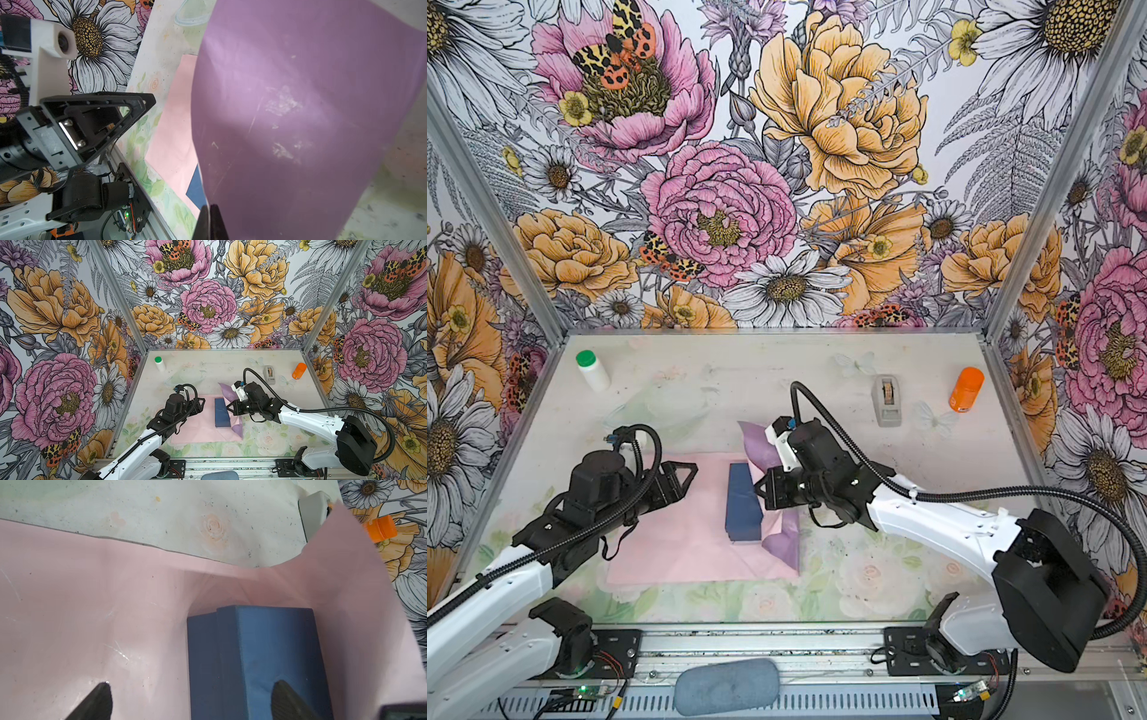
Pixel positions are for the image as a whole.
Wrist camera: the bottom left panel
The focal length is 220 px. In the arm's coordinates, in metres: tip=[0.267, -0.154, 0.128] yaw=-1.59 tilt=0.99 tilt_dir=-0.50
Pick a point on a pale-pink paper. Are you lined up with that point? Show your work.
Pale-pink paper: pixel (22, 601)
Going straight down, the gripper lands at: (108, 680)
Offset right in the picture: about -0.068 m
Offset up in the picture: about 0.053 m
Picture right, in the arm's axes = (cos(yaw), sin(yaw)) = (cos(-1.59), sin(-1.59)) = (-0.019, -1.000)
Picture up, in the arm's axes = (-sin(yaw), cos(yaw)) = (1.000, -0.019)
Move = offset right * picture right + offset up * picture up = -0.068 * (-0.019, -1.000) + 0.053 * (1.000, -0.019) = (0.054, 0.067) m
Target = tip + move = (0.267, -0.154) + (0.054, 0.067) = (0.321, -0.087) m
Length of the move = sqrt(0.054^2 + 0.067^2) = 0.086 m
Lined up (within 0.02 m)? 0.086 >= 0.02, so no
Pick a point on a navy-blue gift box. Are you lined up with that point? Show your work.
Navy-blue gift box: pixel (254, 669)
Going straight down, the gripper lands at: (108, 680)
Offset right in the picture: about 0.094 m
Offset up in the picture: about 0.008 m
Picture right, in the arm's axes = (cos(yaw), sin(yaw)) = (cos(-1.59), sin(-1.59)) = (-0.019, -1.000)
Picture up, in the arm's axes = (-sin(yaw), cos(yaw)) = (1.000, -0.019)
Move = offset right * picture right + offset up * picture up = 0.094 * (-0.019, -1.000) + 0.008 * (1.000, -0.019) = (0.006, -0.094) m
Target = tip + move = (0.267, -0.154) + (0.006, -0.094) = (0.273, -0.248) m
Length of the move = sqrt(0.006^2 + (-0.094)^2) = 0.094 m
Lined up (within 0.02 m)? 0.094 >= 0.02, so no
